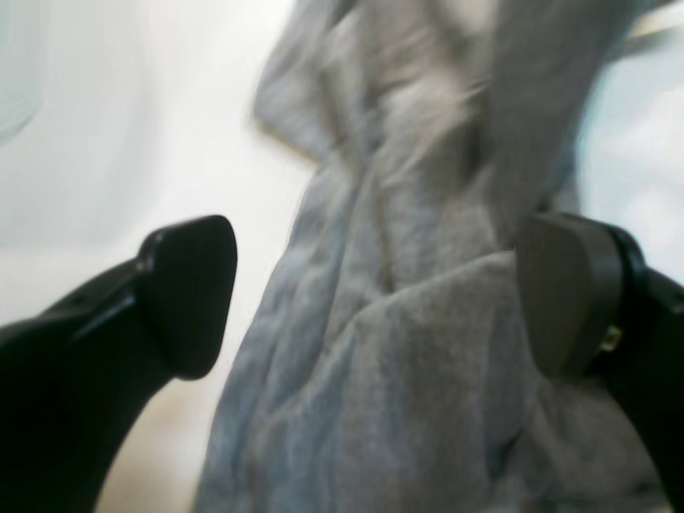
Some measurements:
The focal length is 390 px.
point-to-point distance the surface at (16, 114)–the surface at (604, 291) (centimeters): 53
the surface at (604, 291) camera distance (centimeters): 6
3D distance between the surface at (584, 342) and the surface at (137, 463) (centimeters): 28
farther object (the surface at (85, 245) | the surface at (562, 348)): surface at (85, 245)
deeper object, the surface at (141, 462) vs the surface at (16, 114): surface at (16, 114)
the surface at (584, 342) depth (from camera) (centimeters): 7
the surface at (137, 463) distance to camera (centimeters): 25
